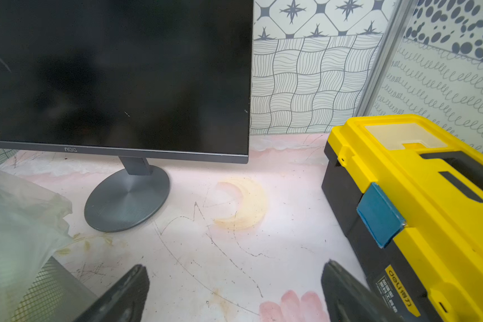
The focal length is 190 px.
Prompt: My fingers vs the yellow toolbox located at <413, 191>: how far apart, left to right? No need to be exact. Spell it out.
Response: Twenty-two centimetres to the right

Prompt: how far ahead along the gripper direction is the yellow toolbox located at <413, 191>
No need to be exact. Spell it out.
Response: Thirteen centimetres

